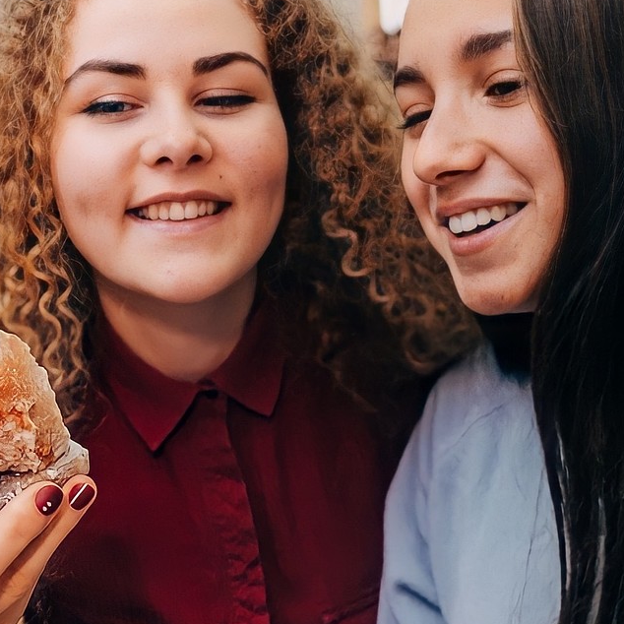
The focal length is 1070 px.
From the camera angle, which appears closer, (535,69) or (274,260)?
(535,69)

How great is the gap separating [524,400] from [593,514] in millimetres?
130

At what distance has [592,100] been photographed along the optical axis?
764 millimetres

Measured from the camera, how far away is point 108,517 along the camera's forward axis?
0.88 metres

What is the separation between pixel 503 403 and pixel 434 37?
13.2 inches

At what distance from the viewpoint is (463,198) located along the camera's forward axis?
0.80 m

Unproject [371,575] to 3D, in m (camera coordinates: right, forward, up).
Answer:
(0.06, 1.00, -0.25)

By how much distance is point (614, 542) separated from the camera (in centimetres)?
85

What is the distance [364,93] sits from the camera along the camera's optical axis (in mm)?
1048

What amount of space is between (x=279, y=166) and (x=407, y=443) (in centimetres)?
32

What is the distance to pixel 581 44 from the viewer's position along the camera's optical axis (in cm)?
76

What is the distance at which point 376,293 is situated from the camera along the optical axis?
1.05 meters

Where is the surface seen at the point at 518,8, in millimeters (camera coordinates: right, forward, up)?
(141, 764, 208)

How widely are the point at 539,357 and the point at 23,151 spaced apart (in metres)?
0.45

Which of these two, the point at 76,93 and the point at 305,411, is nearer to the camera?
the point at 76,93

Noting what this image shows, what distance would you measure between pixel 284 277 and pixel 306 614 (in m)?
0.32

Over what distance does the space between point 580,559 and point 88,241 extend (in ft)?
1.52

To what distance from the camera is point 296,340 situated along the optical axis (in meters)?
1.03

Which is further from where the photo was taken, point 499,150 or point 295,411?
point 295,411

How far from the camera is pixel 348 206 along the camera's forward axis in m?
1.03

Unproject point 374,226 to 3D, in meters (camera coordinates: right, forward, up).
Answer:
(0.06, 1.05, 0.08)
